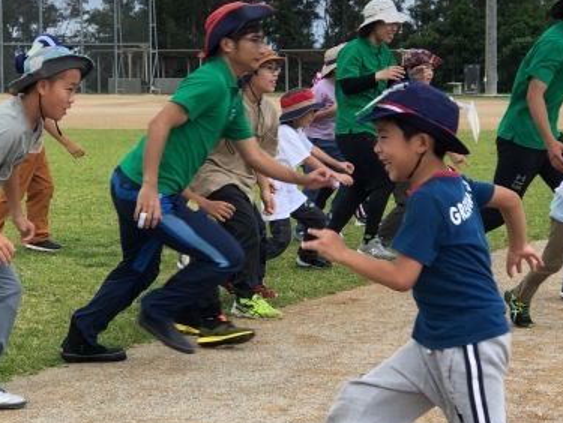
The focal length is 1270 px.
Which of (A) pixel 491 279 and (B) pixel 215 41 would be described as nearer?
(A) pixel 491 279

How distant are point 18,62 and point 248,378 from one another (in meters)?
3.20

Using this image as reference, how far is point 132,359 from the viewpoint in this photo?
6.73 meters

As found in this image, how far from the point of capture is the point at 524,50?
211 feet

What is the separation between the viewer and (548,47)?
7835mm

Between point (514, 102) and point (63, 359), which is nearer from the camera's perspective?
point (63, 359)

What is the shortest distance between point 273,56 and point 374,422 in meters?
4.38

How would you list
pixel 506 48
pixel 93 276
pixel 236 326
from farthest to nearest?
pixel 506 48 > pixel 93 276 > pixel 236 326

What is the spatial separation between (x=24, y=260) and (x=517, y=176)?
160 inches

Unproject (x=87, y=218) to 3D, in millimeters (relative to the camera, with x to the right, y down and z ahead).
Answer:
(-1983, 69, 12970)

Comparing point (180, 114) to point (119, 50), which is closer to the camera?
point (180, 114)

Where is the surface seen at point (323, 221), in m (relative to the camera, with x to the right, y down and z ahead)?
(0.34, 0.08, 10.31)

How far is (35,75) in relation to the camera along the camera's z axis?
5.63 m

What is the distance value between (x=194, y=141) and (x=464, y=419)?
305 cm

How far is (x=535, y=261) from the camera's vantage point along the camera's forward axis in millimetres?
4618

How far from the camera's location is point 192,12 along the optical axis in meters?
79.2

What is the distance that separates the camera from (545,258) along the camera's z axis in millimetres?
7657

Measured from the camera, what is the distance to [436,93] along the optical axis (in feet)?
12.9

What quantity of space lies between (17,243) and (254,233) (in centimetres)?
459

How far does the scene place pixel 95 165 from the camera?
1964 centimetres

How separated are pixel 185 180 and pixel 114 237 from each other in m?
5.09

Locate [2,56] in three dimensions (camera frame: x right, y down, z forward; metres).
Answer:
(-11.52, -6.41, 52.11)

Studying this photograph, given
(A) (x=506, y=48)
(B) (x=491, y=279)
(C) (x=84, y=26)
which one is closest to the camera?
(B) (x=491, y=279)
